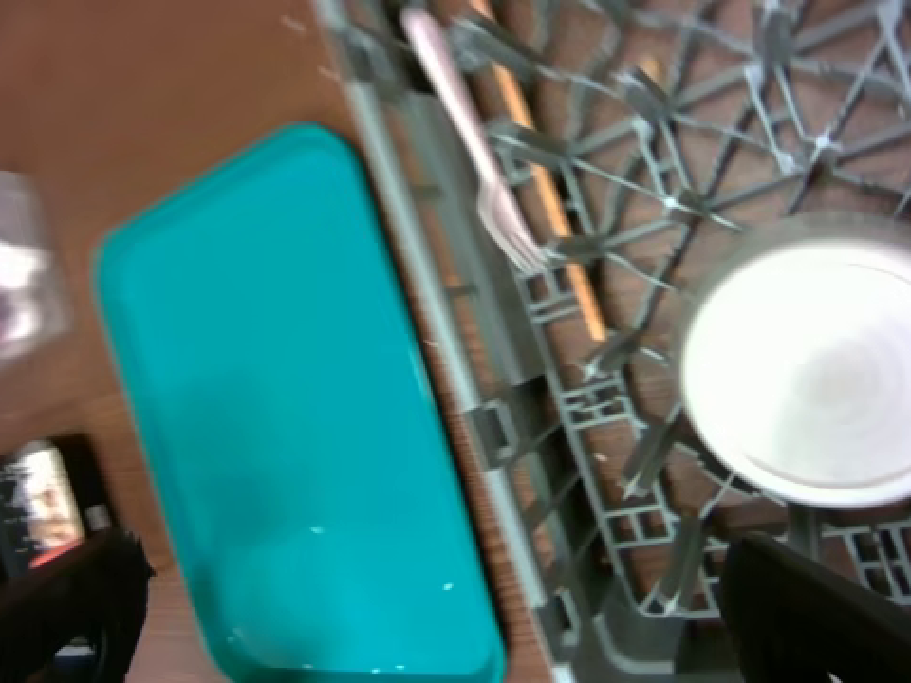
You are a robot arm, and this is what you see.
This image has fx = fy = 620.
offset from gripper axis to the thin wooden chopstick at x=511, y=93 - 1.5 inches to the right and 2.1 inches up
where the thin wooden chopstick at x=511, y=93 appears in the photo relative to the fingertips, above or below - above
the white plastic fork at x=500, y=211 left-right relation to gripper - right
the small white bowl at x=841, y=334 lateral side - right
